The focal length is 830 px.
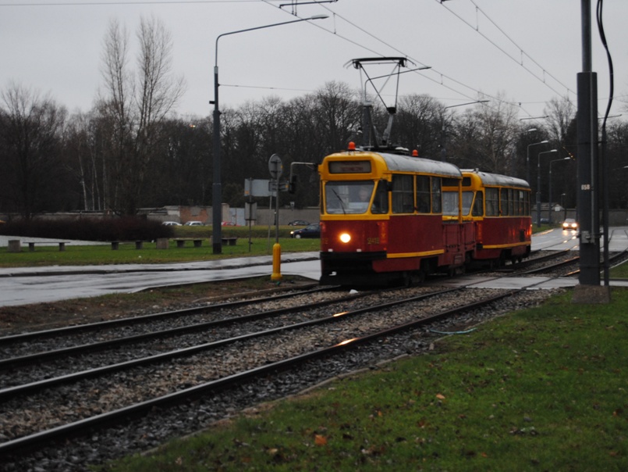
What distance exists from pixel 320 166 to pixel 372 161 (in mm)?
1439

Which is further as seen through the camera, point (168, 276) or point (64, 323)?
point (168, 276)

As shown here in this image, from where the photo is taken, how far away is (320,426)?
6883mm

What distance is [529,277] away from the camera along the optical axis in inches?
946

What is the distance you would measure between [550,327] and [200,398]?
640 cm

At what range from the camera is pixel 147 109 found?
56519 mm

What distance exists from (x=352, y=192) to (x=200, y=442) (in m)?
14.0

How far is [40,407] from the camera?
26.4 ft

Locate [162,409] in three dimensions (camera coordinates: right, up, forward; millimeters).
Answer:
(-1438, -1642, 7881)

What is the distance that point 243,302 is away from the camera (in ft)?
57.1

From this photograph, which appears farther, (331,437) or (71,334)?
(71,334)

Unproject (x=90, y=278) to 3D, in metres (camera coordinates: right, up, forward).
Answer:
(-6.57, -1.25, 24.44)

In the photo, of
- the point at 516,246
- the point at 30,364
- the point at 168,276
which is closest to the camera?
the point at 30,364

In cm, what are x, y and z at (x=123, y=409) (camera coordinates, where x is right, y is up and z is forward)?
(-171, -156, 747)

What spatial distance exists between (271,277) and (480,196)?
8355 mm

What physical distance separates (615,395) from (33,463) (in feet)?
17.2

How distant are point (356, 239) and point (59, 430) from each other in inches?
528

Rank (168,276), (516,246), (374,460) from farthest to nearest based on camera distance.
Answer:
(516,246) > (168,276) > (374,460)

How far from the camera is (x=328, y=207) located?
20248mm

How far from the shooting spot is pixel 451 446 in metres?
6.25

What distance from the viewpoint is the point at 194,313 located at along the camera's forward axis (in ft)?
51.9

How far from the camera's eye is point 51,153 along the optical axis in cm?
7548
